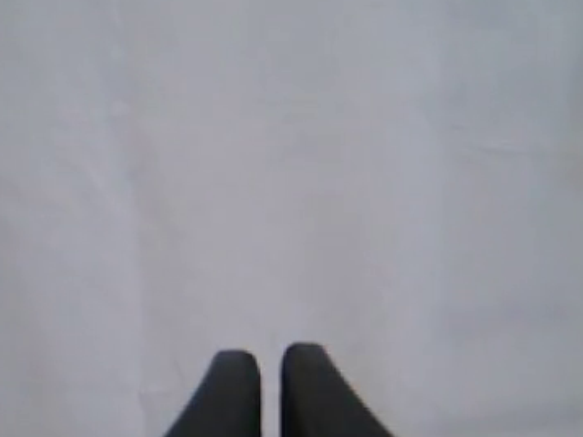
Operator: How far away does the spot at column 302, row 274 sit from the point where this was shot? Measure in inches.
Robot: Roughly 28.4 inches
Operator: How far into the scene is the spot at column 208, row 337, counting from the camera? Measure in inches.
Robot: Roughly 28.6 inches
Operator: What's the depth of the spot at column 241, row 202 in this frame? Measure in inches.
Robot: Roughly 27.9 inches
Operator: how far away is the spot at column 200, row 324 from the camera in this shot
Measure in inches.
Robot: Roughly 28.5 inches
Operator: camera to the spot at column 136, row 182 distance pls
Measure in inches.
Robot: Roughly 27.7 inches
Operator: How far does the camera sit from the spot at column 521, row 339? Measure in inches.
Robot: Roughly 28.9 inches
Operator: distance from camera to the spot at column 92, row 63? Measure in inches.
Robot: Roughly 27.1 inches
